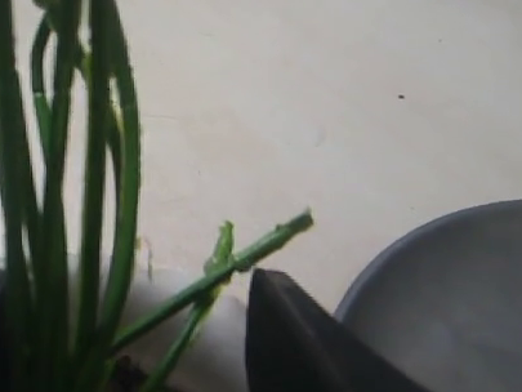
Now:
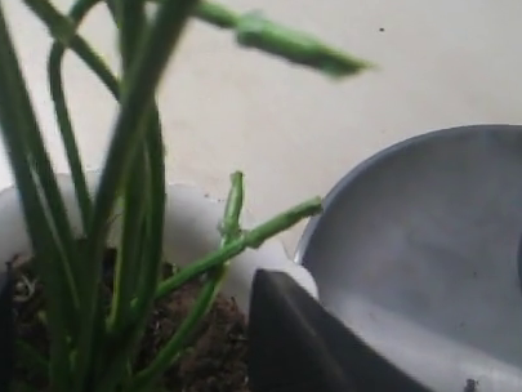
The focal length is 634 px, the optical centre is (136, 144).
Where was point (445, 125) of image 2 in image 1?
[483, 201]
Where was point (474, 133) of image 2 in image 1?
[521, 209]
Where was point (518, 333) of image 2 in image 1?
out of view
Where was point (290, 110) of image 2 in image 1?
[303, 184]
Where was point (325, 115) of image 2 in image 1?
[343, 190]
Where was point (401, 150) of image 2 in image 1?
[436, 229]
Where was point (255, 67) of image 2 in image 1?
[262, 137]
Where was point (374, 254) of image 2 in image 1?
[415, 358]
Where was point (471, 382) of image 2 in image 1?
out of view
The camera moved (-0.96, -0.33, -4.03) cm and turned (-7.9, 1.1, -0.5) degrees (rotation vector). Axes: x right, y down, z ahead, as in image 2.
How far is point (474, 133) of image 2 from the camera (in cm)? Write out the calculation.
Same point in image 1: (521, 209)
Lens distortion: small
Without the rotation = (521, 209) rotated by (7.9, -1.1, 0.5) degrees = (503, 124)
Shift in x = 503 - 474 = 29 px
Pixels from centre = 503 - 136 = 367 px
Depth = (focal length · move right - pixels from centre · move ahead) / shift = (634 · (-0.96) - 367 · (-4.03)) / 29 = (-608.64 - (-1479.01)) / 29 = 870.37 / 29 = 30.0 cm
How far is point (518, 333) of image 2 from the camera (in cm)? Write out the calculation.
Same point in image 1: out of view, so can't triangulate
Estimated depth ≈ 25.8 cm
